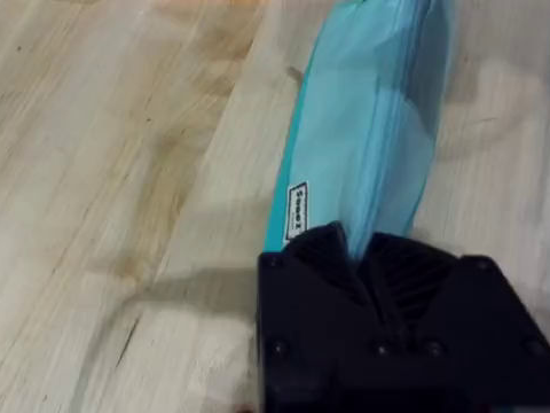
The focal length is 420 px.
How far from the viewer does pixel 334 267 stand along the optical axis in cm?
16.1

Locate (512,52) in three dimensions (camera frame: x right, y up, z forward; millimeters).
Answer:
(179, 116, 327)

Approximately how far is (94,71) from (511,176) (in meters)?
0.314

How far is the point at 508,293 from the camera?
0.454 ft

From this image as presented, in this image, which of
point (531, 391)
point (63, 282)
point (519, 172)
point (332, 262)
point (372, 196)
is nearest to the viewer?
point (531, 391)

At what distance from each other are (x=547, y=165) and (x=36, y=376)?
1.176 feet

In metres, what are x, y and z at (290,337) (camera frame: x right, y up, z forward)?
(0.005, -0.040, 0.128)

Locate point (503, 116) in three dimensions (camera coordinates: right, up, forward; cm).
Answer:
(16.2, 6.4, 30.8)

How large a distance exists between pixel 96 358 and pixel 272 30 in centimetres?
26.9

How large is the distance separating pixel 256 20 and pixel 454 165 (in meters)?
0.189

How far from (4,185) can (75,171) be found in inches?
2.03

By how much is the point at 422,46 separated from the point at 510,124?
13.5 cm

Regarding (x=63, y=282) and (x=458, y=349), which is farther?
(x=63, y=282)

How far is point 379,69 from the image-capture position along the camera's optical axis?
8.19 inches

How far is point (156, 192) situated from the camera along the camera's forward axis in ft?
0.937

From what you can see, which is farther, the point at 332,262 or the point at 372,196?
the point at 372,196

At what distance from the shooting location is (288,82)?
1.039ft

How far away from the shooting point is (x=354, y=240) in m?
0.186

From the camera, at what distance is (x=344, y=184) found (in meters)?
0.199

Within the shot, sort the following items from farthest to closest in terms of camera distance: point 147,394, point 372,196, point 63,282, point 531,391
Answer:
point 63,282 → point 147,394 → point 372,196 → point 531,391

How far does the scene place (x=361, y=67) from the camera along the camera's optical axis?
216mm

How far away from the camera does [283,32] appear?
332 mm
